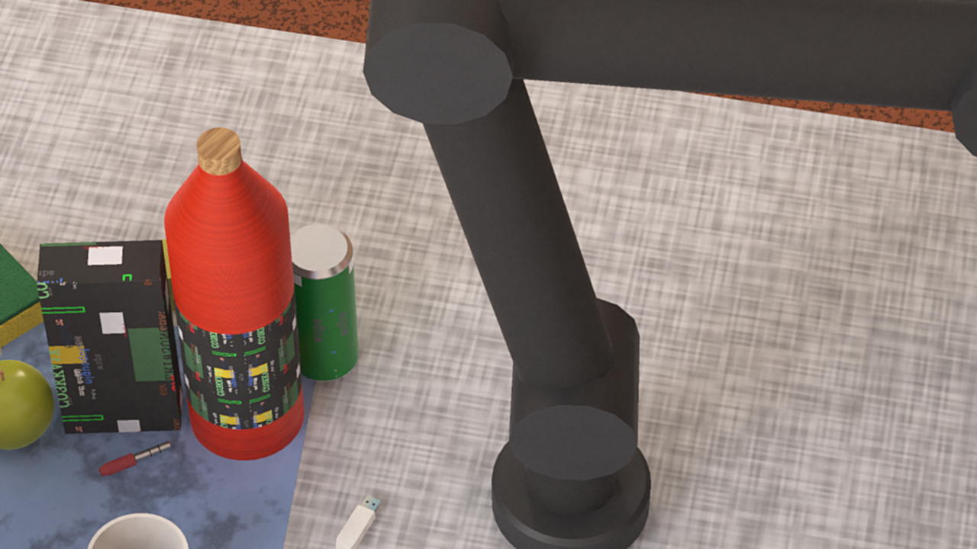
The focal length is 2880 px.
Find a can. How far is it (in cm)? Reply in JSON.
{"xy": [324, 301], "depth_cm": 215.5}
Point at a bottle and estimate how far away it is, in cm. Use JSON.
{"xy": [235, 303], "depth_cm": 204.2}
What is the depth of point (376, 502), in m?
2.156
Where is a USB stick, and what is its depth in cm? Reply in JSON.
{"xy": [358, 524], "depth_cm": 214.1}
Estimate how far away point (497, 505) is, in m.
2.128
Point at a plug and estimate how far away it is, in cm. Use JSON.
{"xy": [131, 459], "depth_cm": 217.7}
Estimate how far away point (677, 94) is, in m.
2.432
